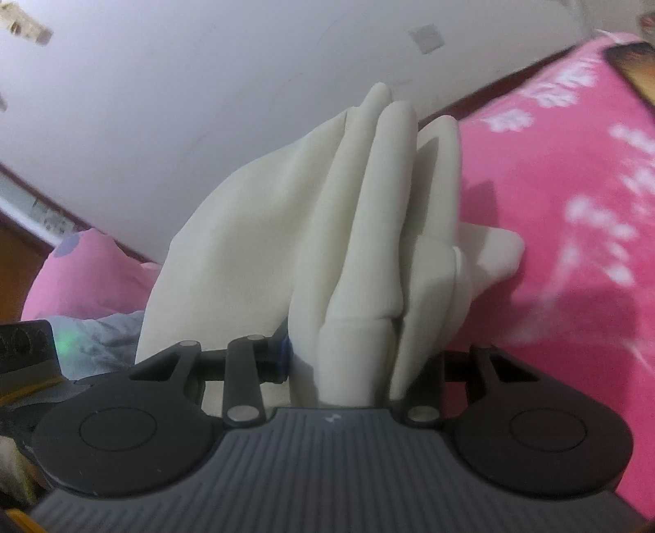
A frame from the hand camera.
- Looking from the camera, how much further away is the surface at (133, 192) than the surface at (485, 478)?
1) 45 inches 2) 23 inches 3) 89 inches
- 1) 45 inches
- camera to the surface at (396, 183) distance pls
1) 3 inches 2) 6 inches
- 1) 3 inches
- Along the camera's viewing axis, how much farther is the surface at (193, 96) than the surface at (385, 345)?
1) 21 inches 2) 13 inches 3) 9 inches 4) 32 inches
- 4) 32 inches
